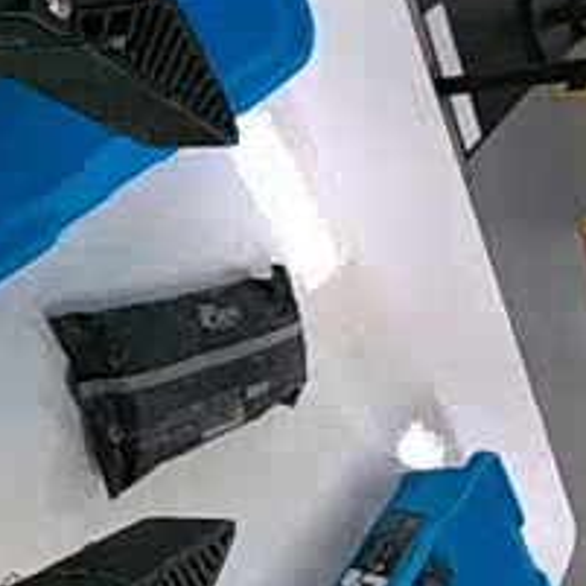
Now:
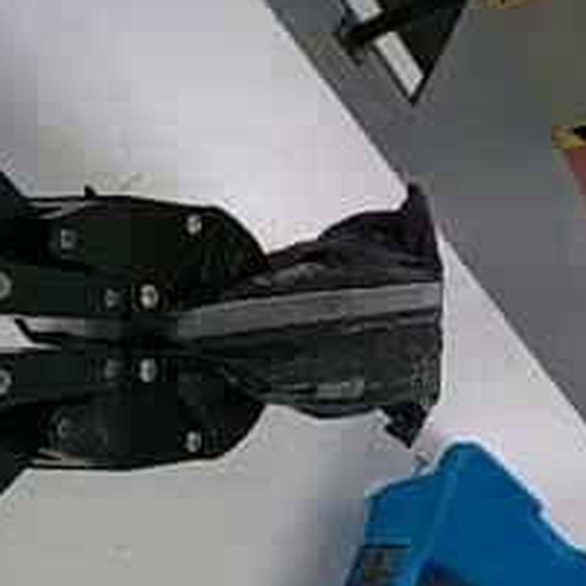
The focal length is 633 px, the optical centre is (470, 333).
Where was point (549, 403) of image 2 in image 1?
[538, 449]
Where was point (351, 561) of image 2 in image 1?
[375, 519]
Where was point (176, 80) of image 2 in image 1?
[369, 135]
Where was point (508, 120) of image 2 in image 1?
[543, 196]
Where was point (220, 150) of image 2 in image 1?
[380, 189]
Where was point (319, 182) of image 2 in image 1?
[432, 228]
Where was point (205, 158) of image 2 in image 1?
[370, 194]
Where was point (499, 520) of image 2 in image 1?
[490, 523]
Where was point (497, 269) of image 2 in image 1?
hidden
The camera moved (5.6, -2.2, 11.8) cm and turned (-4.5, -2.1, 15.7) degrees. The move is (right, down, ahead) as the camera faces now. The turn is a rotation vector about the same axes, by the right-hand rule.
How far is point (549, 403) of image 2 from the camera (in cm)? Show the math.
In image 1: (538, 449)
Lens distortion: small
Without the rotation = (538, 449) rotated by (4.5, 2.1, -15.7) degrees = (583, 374)
Shift in x = 583 - 549 = 34 px
Pixels from centre = 583 - 470 = 113 px
Depth = (focal length × move right - pixels from centre × move ahead) / shift = (633 × 5.6 - 113 × 11.8) / 34 = (3544.8 - 1333.4) / 34 = 2211.4 / 34 = 65.0 cm
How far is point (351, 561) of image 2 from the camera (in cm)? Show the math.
In image 1: (375, 519)
Lens distortion: small
Without the rotation = (375, 519) rotated by (4.5, 2.1, -15.7) degrees = (446, 481)
Shift in x = 446 - 351 = 95 px
Pixels from centre = 446 - 470 = -24 px
Depth = (focal length × move right - pixels from centre × move ahead) / shift = (633 × 5.6 - (-24) × 11.8) / 95 = (3544.8 - (-283.2)) / 95 = 3828 / 95 = 40.3 cm
